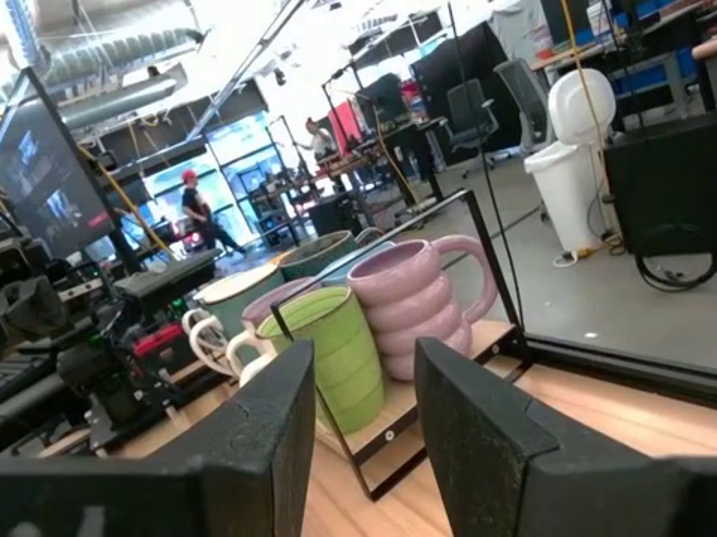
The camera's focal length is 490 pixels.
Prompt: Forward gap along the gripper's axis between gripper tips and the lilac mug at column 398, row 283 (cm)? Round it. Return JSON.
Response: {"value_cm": 27}

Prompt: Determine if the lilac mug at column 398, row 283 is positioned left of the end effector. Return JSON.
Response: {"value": false}

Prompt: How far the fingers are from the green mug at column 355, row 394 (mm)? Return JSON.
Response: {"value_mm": 282}

